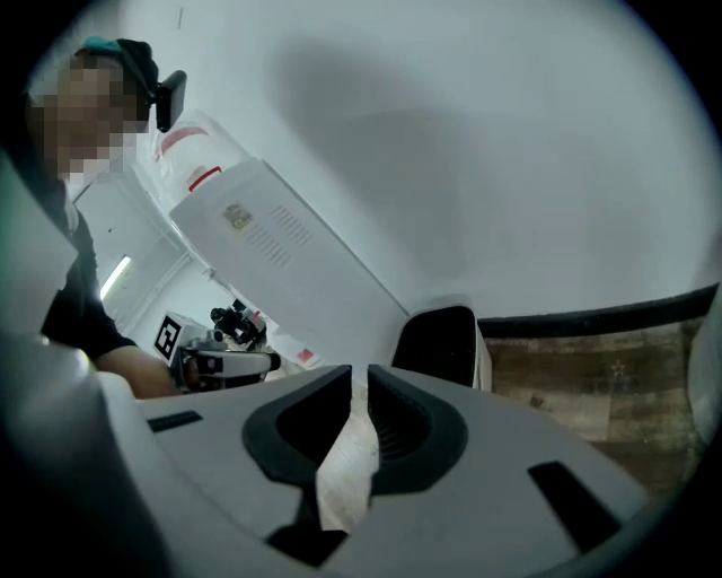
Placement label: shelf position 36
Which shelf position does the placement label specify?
Shelf position 36
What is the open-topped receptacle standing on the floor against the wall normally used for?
Holding rubbish
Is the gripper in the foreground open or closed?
The gripper is slightly open, with a narrow gap between its black fingers.
quick check: the surface at <245, 315> or the container at <440, 344> closer to cam? Use a full sentence.
Between the surface at <245, 315> and the container at <440, 344>, the one closer to the camera is the container at <440, 344>.
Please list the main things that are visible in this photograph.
Person, gripper, white cabinet-like unit, bin, wall, floor
Quick one: depth of the surface at <325, 163>? No need to be exact. Use a full sentence.
The distance between the camera and the surface at <325, 163> comes out to 0.3 metres.
From the camera, how far is the surface at <326, 316>? No need to be exact. Use a full sentence.
The surface at <326, 316> is at a depth of 0.4 metres.
